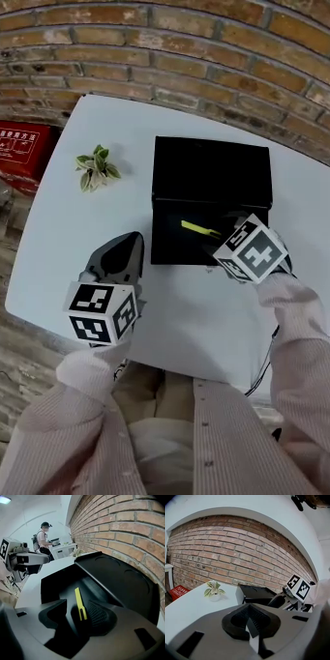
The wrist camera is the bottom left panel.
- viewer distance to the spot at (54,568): 0.29 meters
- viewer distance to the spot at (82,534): 0.59 meters
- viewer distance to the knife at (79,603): 0.12 meters
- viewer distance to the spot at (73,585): 0.17 meters
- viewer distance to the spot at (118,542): 0.21 meters
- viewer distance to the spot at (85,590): 0.15 meters
